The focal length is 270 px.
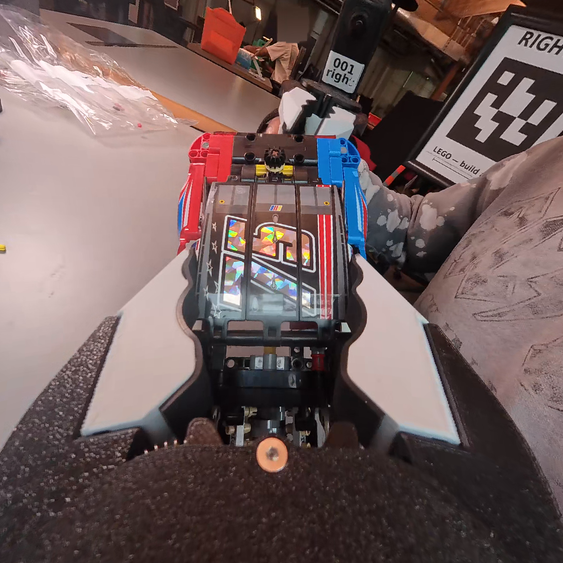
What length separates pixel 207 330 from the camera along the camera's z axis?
0.403 ft

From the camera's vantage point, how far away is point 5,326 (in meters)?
0.173

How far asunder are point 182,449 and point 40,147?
1.421 ft

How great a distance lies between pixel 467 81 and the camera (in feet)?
1.910

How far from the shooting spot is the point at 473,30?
16.171ft

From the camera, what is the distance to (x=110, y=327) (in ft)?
0.276

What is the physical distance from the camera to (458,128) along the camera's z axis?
0.607 m

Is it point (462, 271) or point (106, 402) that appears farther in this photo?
point (462, 271)

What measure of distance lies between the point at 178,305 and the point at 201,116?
656mm

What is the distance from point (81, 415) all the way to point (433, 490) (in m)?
0.073

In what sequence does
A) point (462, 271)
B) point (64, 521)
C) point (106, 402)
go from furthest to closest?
point (462, 271) > point (106, 402) > point (64, 521)

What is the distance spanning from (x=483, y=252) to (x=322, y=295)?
255mm

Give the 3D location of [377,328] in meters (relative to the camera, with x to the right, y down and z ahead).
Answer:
(0.030, 0.015, 0.087)

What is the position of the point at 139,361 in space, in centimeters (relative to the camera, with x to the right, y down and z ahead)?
(-3.9, 2.2, 7.4)

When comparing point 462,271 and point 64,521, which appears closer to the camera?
point 64,521

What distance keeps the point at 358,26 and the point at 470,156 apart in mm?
474

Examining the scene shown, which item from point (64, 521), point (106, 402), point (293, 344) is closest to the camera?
point (64, 521)

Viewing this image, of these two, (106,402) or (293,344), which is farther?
(293,344)

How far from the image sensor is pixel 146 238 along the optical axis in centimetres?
29.1

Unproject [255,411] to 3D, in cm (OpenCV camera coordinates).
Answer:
(-1.3, 6.4, 13.3)

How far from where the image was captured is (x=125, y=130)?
1.376ft

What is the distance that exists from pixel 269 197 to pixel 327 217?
33mm

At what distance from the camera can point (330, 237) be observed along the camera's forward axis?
0.137 metres
